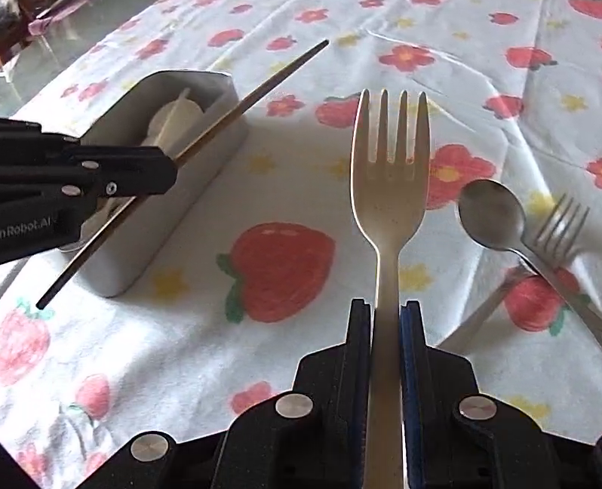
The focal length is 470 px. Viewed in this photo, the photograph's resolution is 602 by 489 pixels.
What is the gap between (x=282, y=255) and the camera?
31.4cm

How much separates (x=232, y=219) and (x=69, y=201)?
207 mm

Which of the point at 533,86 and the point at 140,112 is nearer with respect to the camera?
the point at 533,86

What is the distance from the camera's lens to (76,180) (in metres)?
0.16

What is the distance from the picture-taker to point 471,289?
0.855 ft

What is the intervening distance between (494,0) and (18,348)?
0.65 meters

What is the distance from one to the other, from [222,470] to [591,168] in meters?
0.33

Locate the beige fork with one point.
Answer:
[389, 176]

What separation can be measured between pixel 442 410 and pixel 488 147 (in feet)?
0.97

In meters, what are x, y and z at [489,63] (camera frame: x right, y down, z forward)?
(0.182, -0.179, 0.406)

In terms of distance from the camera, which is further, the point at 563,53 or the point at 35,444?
the point at 563,53

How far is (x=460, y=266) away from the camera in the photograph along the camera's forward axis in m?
0.27

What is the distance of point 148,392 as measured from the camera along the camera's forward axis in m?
0.27

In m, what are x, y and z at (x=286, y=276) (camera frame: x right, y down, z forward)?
(-0.010, 0.021, 0.302)

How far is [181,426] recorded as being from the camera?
251 mm

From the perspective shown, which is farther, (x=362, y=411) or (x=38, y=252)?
(x=38, y=252)

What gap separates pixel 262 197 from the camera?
1.165ft

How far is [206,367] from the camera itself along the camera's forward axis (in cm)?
27.3
